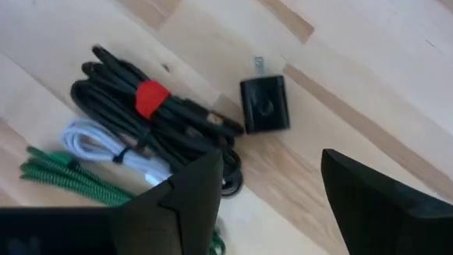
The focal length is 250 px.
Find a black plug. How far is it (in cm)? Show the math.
Position in the image: (265, 104)
Edges: (261, 77), (268, 130)
Size in the image = sqrt((268 - 261)**2 + (130 - 77)**2) = 53 px
Real size ~ 3.6 cm
Depth = focal length * real size / size in the image = 250 * 3.6 / 53 = 17.0 cm
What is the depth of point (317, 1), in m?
0.204
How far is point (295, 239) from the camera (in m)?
0.200
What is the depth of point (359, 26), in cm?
20.2
